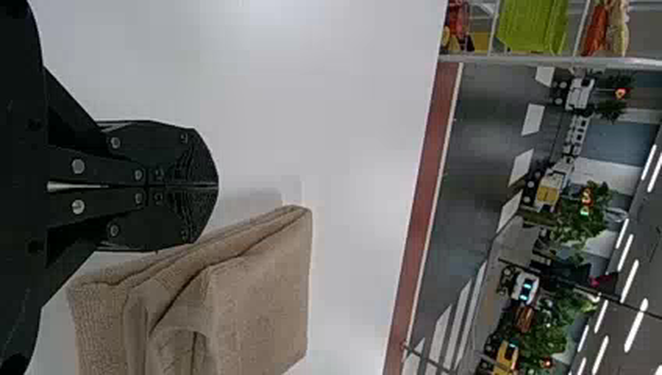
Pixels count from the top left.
| dist the spot at column 481, row 247 to the spot at column 565, row 25 (m) | 4.57 |
| nearest to cam (the spot at column 259, row 100|the spot at column 530, row 205) | spot at column 259, row 100 |
| less depth (the spot at column 469, row 230 vs the spot at column 565, row 25) | spot at column 565, row 25 |
| the spot at column 486, row 121 range from camera (m) | 3.89 |
| nearer to lens (the spot at column 481, row 247 / the spot at column 300, row 155) | spot at column 300, row 155 |
| Distance (the spot at column 300, row 155, the spot at column 259, row 100) (m) | 0.08 |
